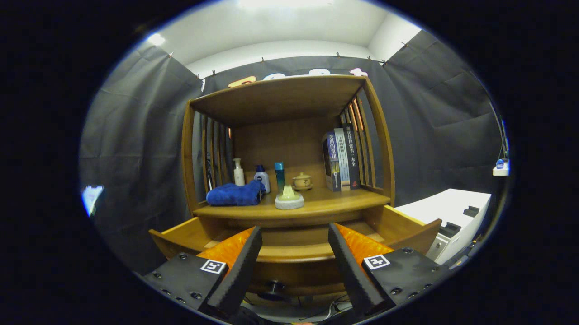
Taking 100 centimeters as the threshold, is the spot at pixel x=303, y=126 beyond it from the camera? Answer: No.
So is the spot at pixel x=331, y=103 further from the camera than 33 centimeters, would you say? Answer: Yes.
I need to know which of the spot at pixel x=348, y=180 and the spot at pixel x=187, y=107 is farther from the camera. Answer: spot at pixel x=348, y=180
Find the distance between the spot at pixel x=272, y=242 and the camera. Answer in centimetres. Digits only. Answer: 38
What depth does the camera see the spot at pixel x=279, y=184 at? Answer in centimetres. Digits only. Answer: 66
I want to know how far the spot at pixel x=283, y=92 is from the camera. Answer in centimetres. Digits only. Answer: 43
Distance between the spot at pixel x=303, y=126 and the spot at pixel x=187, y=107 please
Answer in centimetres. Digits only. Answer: 55
